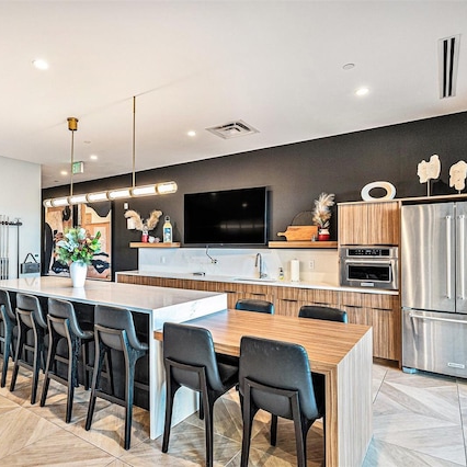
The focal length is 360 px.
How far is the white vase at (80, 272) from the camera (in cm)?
383.0
